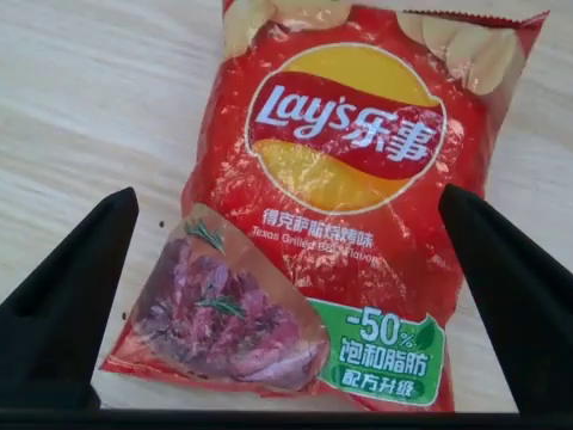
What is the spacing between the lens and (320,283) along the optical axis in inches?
5.70

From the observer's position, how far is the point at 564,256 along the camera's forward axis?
0.652 ft

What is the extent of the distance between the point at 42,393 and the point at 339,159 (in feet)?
0.41

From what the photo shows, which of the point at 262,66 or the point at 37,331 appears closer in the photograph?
the point at 37,331

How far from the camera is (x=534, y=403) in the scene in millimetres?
84

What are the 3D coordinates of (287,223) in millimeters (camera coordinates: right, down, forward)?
(0, 3, 150)

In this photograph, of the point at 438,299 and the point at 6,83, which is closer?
the point at 438,299

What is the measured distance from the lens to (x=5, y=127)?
0.666 feet

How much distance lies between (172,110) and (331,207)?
0.11m

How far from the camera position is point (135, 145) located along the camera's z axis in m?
0.20

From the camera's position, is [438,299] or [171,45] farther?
[171,45]

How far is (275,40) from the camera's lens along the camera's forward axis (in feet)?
0.57

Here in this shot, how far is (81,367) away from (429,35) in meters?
0.18

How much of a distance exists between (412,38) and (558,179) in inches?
4.09

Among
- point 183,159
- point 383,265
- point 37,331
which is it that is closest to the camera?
point 37,331

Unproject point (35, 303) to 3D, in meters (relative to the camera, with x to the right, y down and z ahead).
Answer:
(-0.049, 0.018, 0.074)

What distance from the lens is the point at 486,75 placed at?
0.557 feet

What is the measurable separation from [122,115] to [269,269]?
122 millimetres

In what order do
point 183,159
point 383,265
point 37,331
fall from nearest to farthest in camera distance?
point 37,331 < point 383,265 < point 183,159

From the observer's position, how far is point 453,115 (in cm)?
16.2

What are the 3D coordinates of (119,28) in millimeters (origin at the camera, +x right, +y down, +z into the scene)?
(-94, -105, 215)

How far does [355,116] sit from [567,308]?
0.331 ft

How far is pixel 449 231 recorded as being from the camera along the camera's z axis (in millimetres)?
118
